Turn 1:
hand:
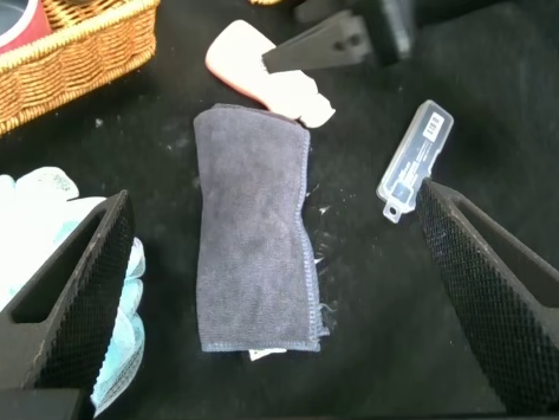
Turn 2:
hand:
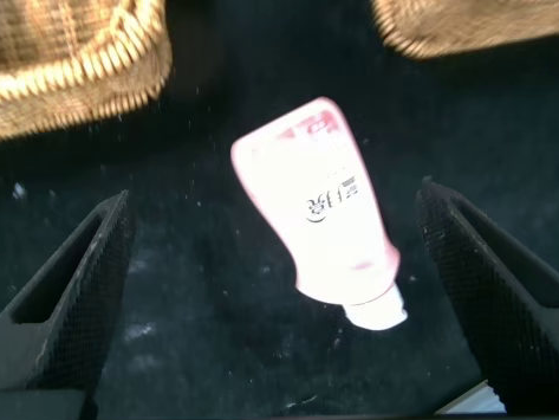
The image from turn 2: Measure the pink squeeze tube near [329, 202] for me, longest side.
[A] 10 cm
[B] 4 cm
[A] 10 cm
